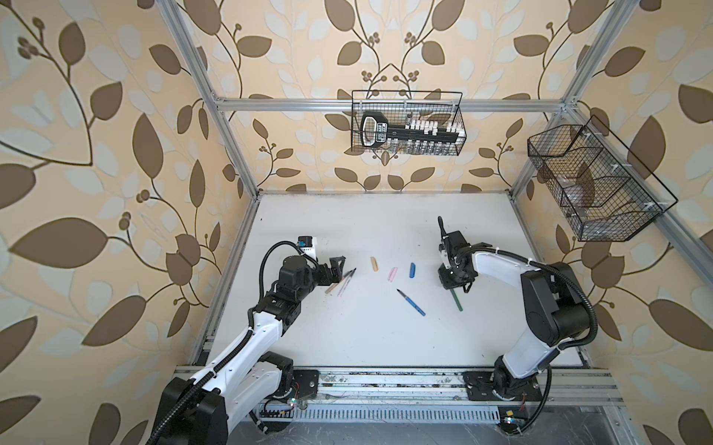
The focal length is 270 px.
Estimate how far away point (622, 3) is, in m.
0.708
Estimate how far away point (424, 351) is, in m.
0.815
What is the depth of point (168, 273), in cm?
75.0
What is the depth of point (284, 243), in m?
0.740
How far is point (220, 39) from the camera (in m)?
0.802
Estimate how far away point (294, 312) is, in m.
0.616
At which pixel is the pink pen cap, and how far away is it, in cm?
(393, 272), 96.6 cm
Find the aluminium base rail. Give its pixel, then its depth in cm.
(361, 397), 73.8 cm
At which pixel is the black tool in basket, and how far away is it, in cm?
(376, 129), 84.5 cm
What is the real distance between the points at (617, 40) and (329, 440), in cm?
131.8
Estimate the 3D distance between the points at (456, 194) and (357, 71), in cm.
67.2
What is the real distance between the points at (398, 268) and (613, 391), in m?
0.678
